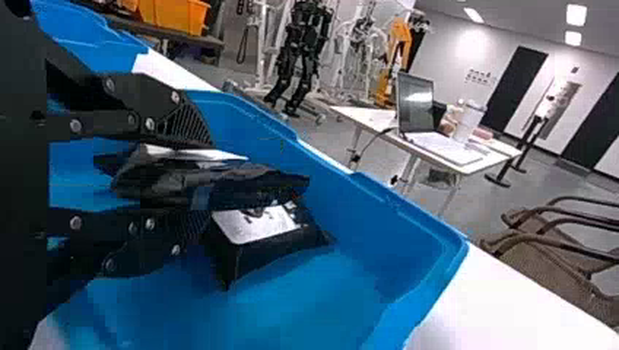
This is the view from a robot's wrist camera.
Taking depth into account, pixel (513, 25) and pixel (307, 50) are 5.191 metres apart.
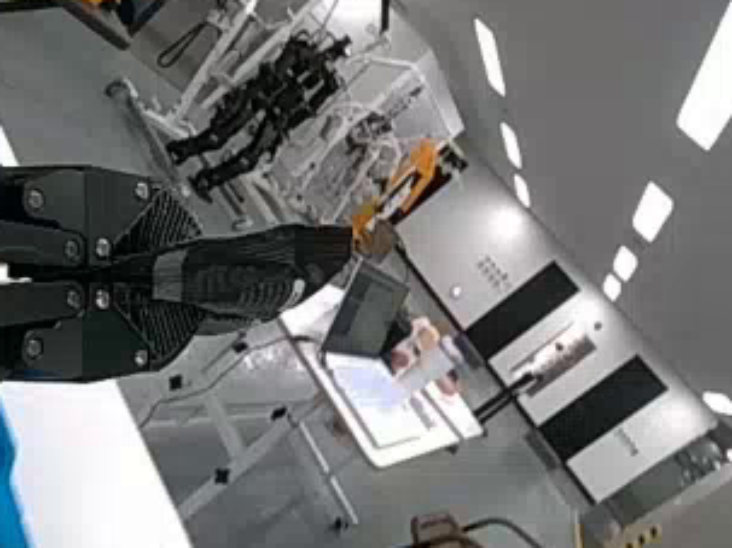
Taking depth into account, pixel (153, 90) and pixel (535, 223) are 5.791 metres apart.
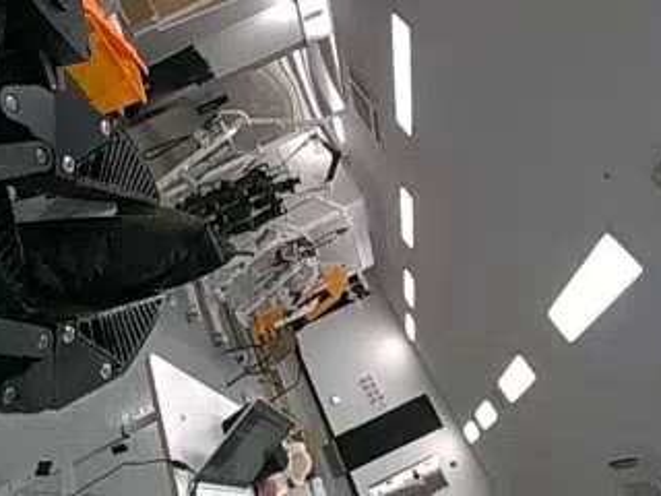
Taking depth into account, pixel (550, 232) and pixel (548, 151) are 0.647 metres apart.
